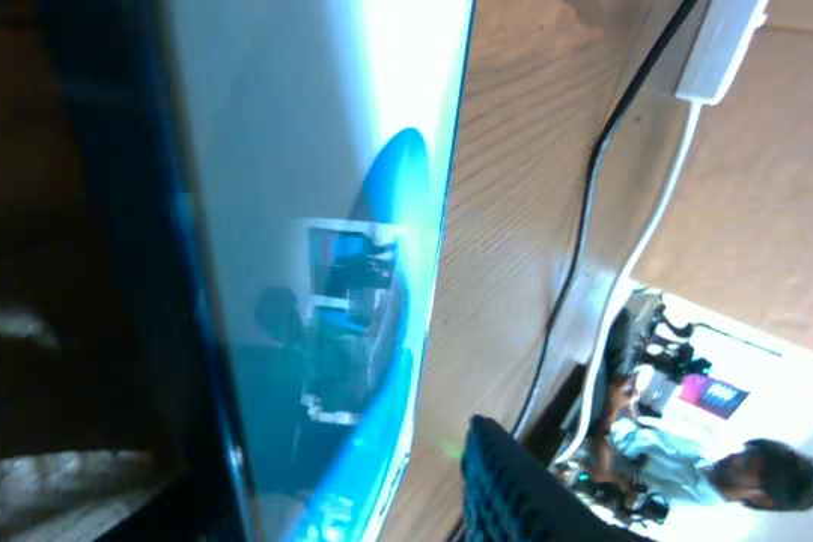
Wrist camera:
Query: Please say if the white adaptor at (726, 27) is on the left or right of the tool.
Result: Right.
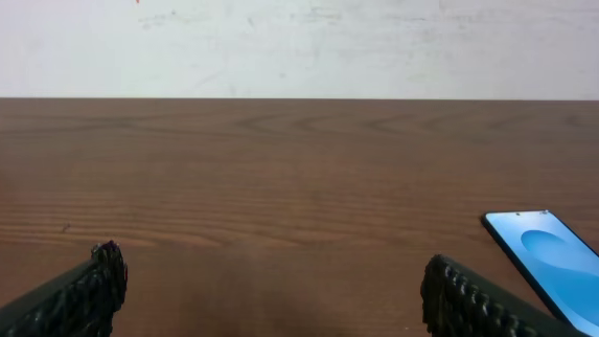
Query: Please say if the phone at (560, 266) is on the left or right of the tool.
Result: Right.
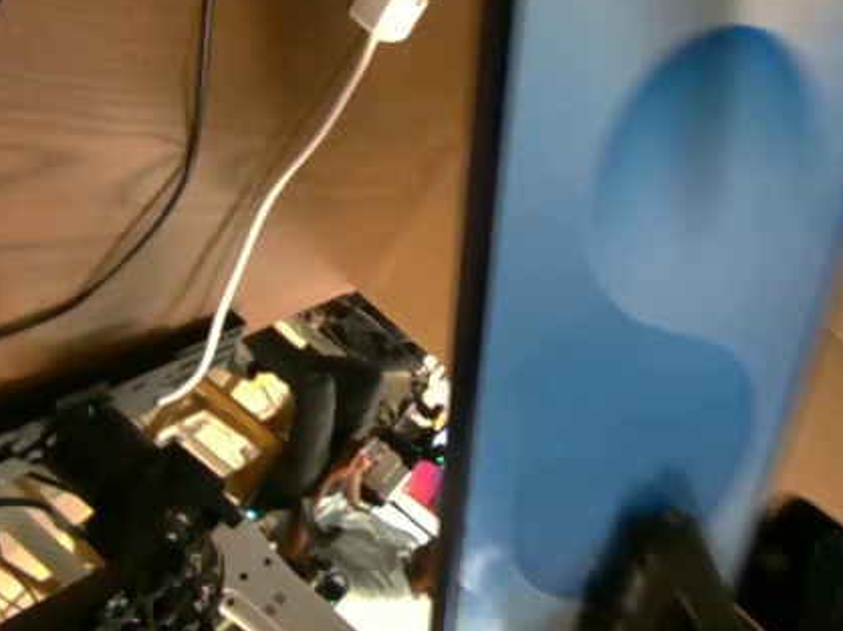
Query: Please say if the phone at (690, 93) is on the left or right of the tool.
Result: Right.
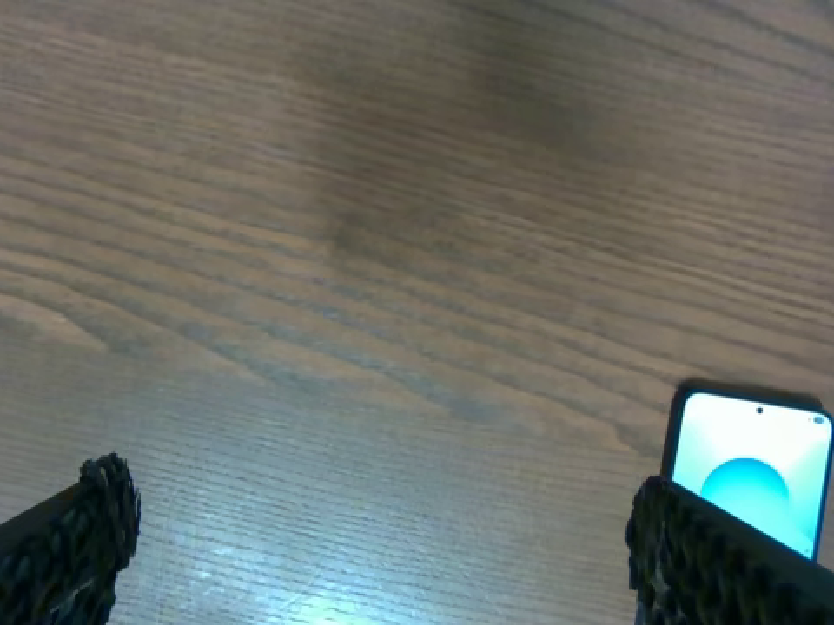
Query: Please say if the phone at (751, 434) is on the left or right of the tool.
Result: Right.
